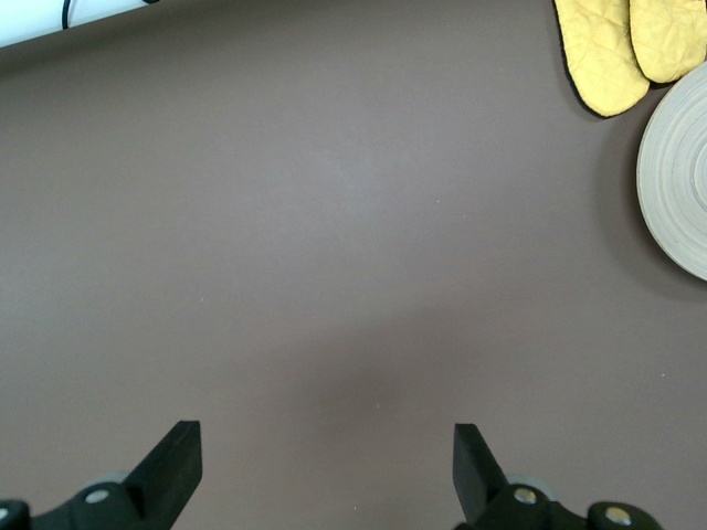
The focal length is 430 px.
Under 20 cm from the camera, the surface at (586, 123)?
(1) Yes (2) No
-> 2
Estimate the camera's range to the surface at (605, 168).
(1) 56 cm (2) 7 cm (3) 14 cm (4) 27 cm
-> 1
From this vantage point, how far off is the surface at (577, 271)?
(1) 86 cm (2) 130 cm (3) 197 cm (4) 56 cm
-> 4
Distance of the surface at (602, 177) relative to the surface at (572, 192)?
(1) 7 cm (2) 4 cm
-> 2
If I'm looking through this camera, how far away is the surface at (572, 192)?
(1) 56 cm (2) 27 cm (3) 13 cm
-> 1
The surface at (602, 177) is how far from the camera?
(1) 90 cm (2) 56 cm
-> 2
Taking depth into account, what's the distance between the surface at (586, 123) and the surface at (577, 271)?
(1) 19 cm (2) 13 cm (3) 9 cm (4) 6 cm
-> 1
